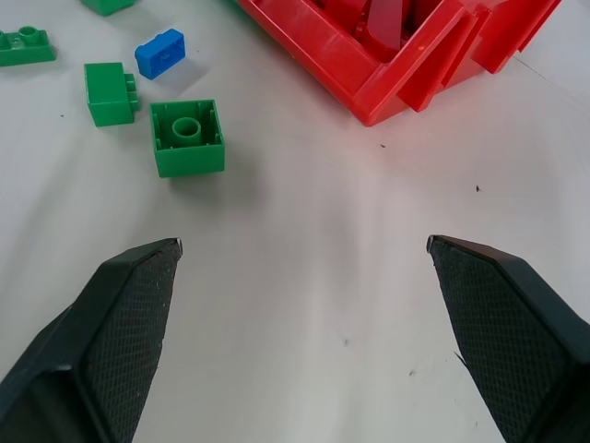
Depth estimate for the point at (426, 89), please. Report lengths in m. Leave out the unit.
0.21
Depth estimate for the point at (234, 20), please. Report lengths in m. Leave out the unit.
0.28
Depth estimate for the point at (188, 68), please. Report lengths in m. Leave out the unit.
0.24
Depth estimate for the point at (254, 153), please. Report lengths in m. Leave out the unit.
0.21
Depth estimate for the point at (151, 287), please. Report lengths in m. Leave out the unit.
0.08
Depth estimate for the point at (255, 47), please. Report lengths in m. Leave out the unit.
0.26
